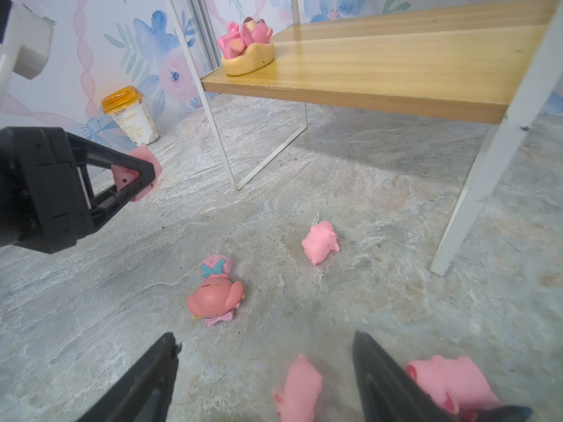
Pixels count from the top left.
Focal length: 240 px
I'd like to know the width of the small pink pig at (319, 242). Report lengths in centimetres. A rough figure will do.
I'd estimate 4 centimetres.
